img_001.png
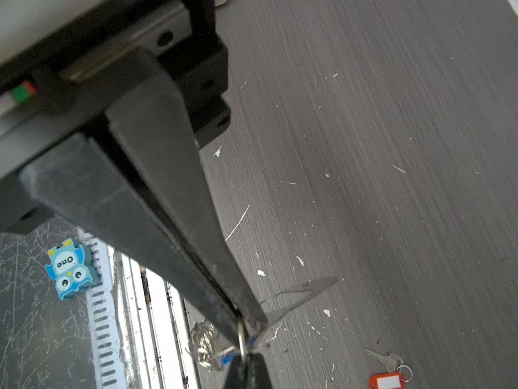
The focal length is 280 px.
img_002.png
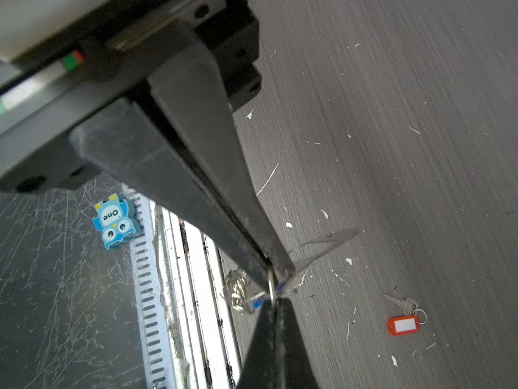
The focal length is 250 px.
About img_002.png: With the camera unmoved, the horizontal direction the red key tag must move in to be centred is left.
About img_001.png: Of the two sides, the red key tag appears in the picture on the right.
